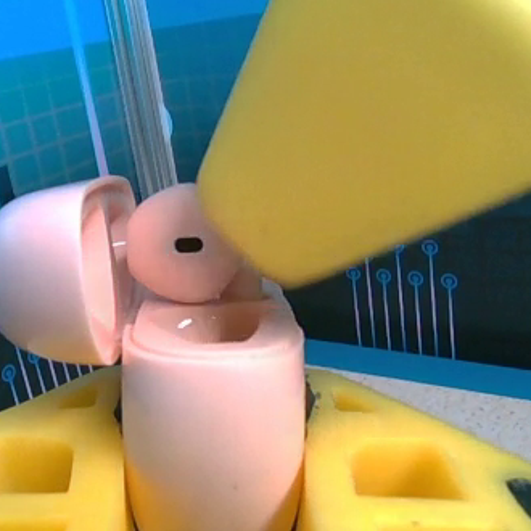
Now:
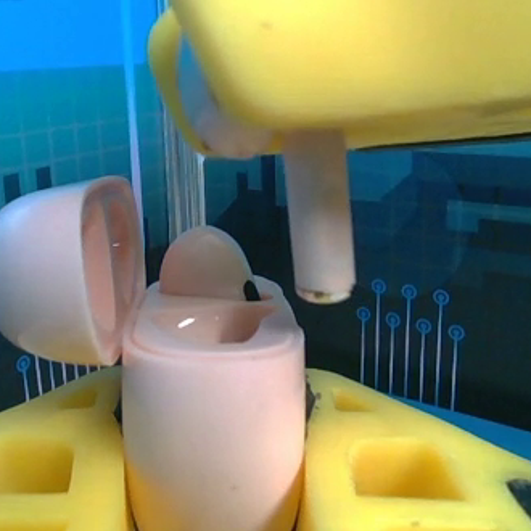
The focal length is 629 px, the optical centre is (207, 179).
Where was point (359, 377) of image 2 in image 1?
[356, 339]
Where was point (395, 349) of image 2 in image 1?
[389, 305]
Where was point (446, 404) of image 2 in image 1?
[447, 354]
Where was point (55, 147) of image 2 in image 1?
[10, 144]
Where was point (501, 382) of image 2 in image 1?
[499, 325]
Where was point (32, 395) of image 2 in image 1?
[23, 400]
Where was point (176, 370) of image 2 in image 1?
moved
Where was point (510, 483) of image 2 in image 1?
on the gripper
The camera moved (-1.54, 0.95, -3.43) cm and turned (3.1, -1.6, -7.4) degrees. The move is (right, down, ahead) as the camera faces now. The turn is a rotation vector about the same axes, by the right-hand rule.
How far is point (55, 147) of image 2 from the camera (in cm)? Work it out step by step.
In image 1: (10, 144)
Lens distortion: small
With the camera's turn undone = (10, 144) rotated by (-3.1, 1.6, 7.4) degrees = (33, 154)
Disparity in x = 33 - 55 = -22 px
Pixels from centre = 33 - 207 = -174 px
Depth = (focal length * move right - pixels from centre * move ahead) / disparity = (629 * (-1.54) - (-174) * (-3.43)) / (-22) = (-968.66 - 596.82) / (-22) = -1565.48 / (-22) = 71.2 cm
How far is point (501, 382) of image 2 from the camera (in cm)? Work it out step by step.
In image 1: (499, 325)
Lens distortion: small
With the camera's turn undone = (499, 325) rotated by (-3.1, 1.6, 7.4) degrees = (501, 402)
Disparity in y = 402 - 382 = 20 px
Pixels from centre = 402 - 179 = 223 px
Depth = (focal length * move down - pixels from centre * move ahead) / disparity = (629 * 0.95 - 223 * (-3.43)) / 20 = (597.55 - (-764.89)) / 20 = 1362.44 / 20 = 68.1 cm
